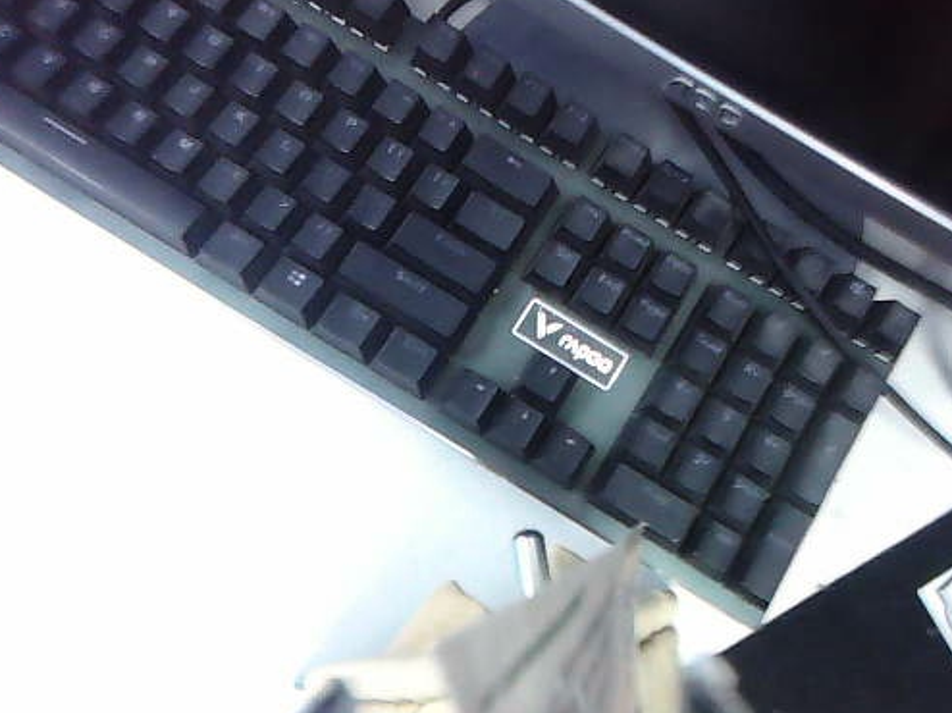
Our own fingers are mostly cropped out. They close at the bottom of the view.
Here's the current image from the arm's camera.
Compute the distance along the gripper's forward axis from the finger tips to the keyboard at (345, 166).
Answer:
247mm or so.
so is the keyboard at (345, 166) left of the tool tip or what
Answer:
yep
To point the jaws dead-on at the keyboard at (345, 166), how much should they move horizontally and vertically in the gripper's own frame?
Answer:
You'd move 90mm left and 31mm down.
